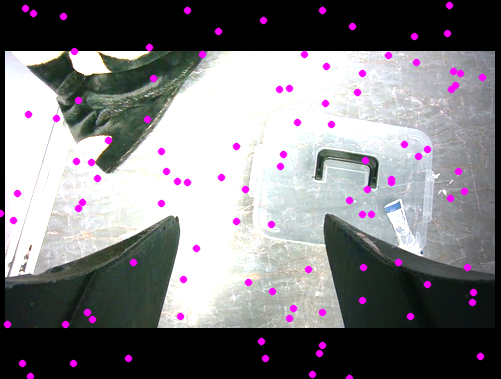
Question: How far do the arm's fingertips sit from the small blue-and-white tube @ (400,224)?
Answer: 261 millimetres

